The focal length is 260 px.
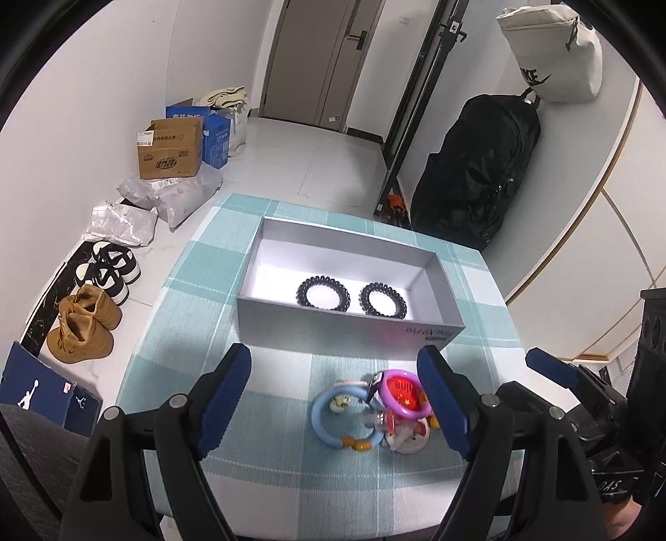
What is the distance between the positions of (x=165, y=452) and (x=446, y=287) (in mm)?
240

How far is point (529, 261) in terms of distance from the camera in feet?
1.358

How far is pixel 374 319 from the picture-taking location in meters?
0.174

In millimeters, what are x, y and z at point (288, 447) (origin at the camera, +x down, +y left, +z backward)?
(117, 31, -154)

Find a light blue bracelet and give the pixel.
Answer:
(323, 420)

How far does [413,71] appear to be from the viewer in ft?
4.550

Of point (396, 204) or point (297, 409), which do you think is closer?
point (297, 409)

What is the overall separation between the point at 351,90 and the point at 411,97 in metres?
0.609

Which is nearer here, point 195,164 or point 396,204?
point 195,164

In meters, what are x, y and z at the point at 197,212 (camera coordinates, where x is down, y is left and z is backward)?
(-0.293, 0.551, -0.919)

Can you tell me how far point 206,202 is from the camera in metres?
0.971

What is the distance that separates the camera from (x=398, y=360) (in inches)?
8.94

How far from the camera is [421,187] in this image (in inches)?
25.23

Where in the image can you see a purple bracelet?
(402, 395)

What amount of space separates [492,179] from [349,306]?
42.0 cm

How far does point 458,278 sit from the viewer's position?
0.339 m

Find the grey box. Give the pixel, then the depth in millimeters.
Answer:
(333, 329), 183 millimeters

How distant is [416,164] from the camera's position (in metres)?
1.160

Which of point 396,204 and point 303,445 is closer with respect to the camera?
point 303,445

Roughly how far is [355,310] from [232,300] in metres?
0.120
